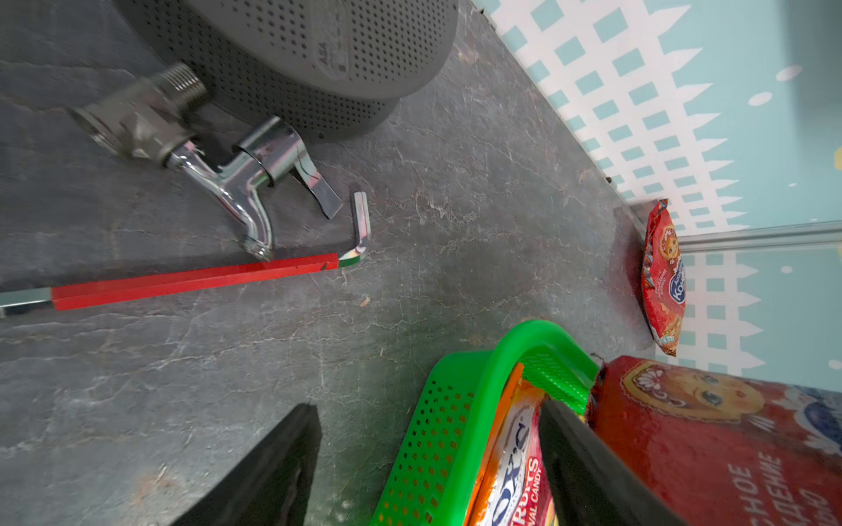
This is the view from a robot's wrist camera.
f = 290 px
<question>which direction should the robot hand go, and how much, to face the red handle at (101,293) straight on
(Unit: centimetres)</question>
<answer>14.8 centimetres left; 1.3 centimetres up</answer>
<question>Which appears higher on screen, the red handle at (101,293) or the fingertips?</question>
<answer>the red handle at (101,293)</answer>
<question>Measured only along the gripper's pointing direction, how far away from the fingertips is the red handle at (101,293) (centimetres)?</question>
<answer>5.0 centimetres</answer>
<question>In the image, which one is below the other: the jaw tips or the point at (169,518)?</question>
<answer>the point at (169,518)</answer>
